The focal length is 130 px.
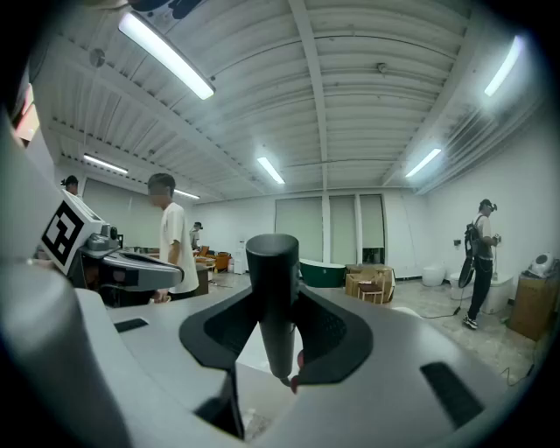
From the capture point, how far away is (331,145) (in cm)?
225.4

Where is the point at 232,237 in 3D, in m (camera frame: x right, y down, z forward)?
(-1.884, 0.632, 4.836)

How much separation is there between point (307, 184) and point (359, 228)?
2095 millimetres

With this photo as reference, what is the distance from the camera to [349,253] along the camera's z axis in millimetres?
3714

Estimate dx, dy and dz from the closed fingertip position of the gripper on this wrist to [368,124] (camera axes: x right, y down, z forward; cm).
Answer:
(139.9, -159.6, 150.0)

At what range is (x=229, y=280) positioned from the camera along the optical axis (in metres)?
3.49

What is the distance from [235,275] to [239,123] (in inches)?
162.76

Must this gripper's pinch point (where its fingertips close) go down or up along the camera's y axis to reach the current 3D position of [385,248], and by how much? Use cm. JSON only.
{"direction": "down", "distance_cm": 79.2}

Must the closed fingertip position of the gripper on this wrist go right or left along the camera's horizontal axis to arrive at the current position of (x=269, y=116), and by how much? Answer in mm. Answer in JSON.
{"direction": "left", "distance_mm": 181}

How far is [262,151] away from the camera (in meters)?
2.53

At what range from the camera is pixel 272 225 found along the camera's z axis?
4460 mm

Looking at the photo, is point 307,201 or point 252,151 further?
point 307,201

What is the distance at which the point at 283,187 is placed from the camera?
14.147 ft

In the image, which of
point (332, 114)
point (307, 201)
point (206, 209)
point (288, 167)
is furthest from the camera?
point (206, 209)

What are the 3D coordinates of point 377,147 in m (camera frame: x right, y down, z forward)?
(1.898, -1.460, 2.082)

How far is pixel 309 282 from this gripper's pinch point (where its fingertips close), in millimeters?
3578

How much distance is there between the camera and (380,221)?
356.1 cm

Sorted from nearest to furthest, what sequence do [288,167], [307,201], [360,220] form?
[288,167]
[360,220]
[307,201]

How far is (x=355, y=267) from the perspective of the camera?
114.06 inches

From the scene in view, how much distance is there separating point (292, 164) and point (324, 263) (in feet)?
9.04

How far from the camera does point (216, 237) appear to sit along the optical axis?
506.1cm

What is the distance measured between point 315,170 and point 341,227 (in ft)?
6.30

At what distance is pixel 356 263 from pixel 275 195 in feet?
11.39

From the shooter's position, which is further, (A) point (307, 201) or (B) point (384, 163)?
(A) point (307, 201)

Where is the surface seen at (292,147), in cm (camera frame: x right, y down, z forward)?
(21.4, -144.5, 239.3)

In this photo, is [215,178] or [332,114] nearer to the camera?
[332,114]

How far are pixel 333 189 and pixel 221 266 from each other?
4615 millimetres
